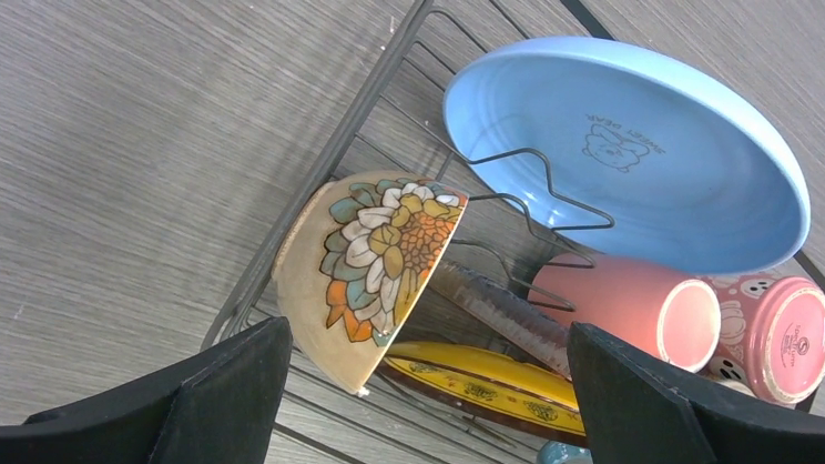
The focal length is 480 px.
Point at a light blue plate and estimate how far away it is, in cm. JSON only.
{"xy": [662, 149], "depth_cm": 25.1}
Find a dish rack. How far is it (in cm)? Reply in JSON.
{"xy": [362, 149], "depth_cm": 31.1}
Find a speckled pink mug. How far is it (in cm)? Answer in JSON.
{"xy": [773, 352], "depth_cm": 29.6}
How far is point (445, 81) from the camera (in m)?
0.33
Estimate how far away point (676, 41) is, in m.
0.43
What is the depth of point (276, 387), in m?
0.13
